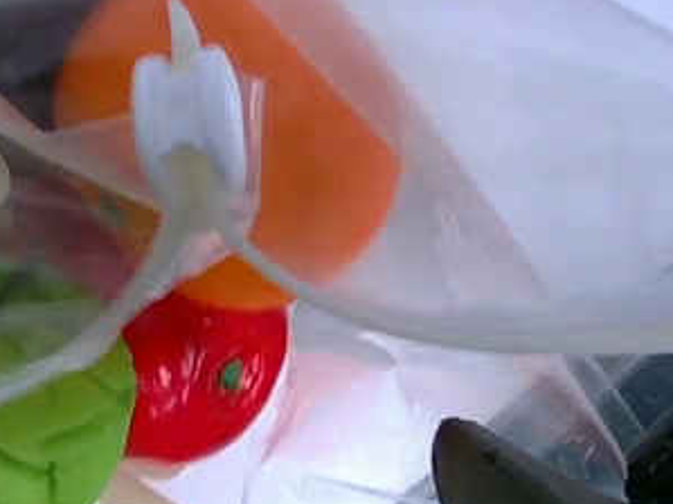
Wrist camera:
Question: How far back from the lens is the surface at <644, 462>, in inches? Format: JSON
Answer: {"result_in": 4.2}

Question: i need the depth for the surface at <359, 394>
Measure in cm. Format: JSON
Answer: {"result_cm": 42.1}

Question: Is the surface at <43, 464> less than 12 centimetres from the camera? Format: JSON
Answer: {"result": false}

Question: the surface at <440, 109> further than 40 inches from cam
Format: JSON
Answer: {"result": false}

